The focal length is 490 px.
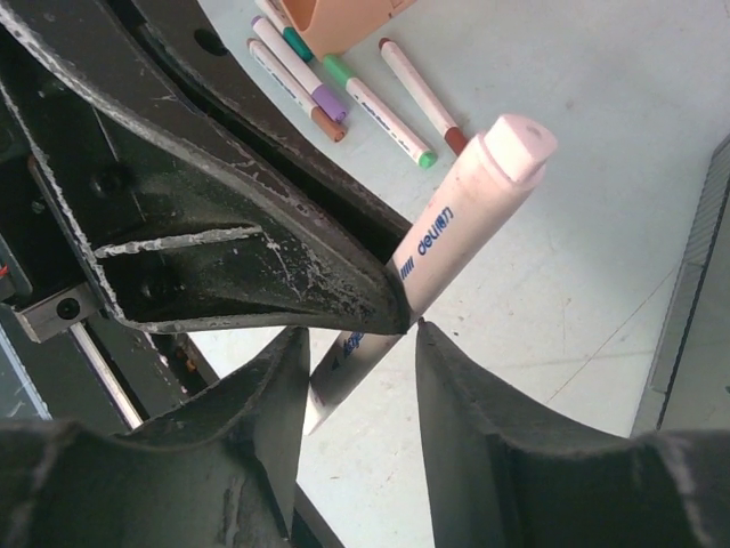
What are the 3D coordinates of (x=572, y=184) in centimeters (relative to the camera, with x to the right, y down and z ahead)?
(13.6, -5.9, 32.3)

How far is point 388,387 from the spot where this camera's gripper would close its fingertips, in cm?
20.4

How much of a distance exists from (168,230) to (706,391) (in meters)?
0.308

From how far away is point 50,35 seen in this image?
9.8 cm

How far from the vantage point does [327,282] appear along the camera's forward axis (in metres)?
0.104

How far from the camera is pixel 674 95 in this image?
0.310m

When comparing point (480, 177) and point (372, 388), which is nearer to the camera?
point (480, 177)

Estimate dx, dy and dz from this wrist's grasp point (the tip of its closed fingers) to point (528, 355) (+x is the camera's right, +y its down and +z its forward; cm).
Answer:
(10.7, 3.6, 16.8)

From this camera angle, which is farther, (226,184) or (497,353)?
(497,353)

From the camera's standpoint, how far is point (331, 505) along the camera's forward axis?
1.130 feet

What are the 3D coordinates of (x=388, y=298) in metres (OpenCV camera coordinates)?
(0.005, 0.005, 0.099)

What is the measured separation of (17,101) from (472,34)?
324 mm

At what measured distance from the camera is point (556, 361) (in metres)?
0.312

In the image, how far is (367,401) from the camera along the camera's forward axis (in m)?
0.346

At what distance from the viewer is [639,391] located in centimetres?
29.6

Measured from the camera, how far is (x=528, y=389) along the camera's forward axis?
315 mm

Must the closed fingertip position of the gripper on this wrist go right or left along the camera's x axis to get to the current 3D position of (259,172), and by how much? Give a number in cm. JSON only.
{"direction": "left", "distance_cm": 2.1}

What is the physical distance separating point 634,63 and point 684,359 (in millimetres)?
192

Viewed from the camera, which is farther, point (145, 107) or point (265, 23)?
point (265, 23)

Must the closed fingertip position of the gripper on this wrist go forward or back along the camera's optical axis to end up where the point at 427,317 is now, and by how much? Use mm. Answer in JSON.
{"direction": "forward", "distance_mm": 191}

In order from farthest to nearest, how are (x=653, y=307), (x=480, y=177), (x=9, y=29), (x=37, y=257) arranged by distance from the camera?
(x=653, y=307) → (x=37, y=257) → (x=9, y=29) → (x=480, y=177)

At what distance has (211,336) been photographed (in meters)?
0.391

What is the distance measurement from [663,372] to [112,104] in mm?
275

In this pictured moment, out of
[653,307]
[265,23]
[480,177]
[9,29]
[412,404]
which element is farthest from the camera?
[265,23]

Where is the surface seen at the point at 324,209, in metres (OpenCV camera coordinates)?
(-0.009, -0.014, 0.110)

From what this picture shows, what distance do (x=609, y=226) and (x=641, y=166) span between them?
0.043 m
